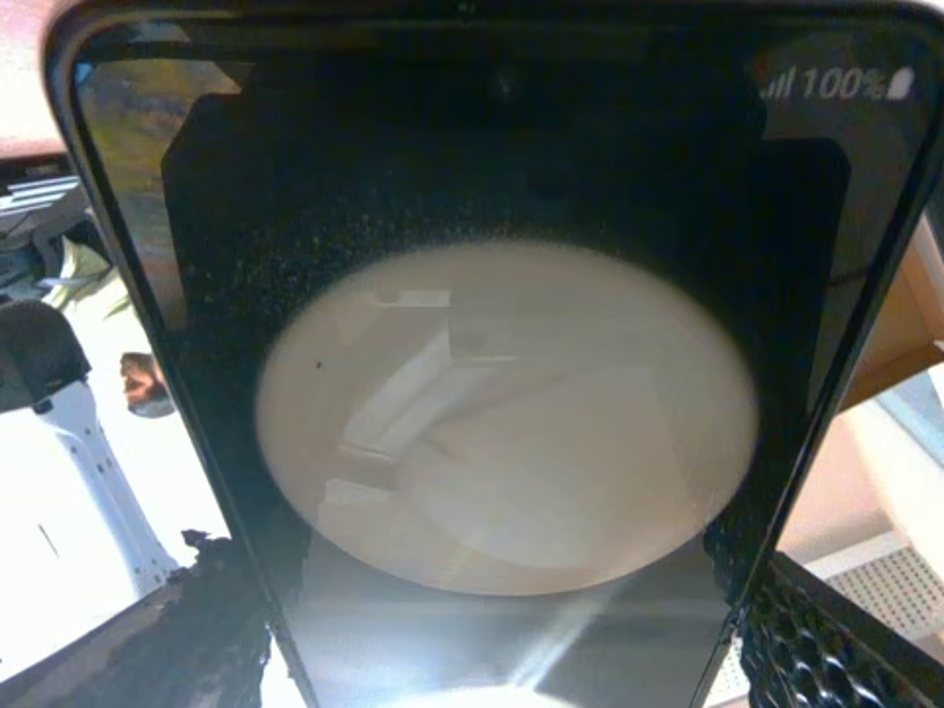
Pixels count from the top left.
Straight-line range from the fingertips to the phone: 0.056 m.
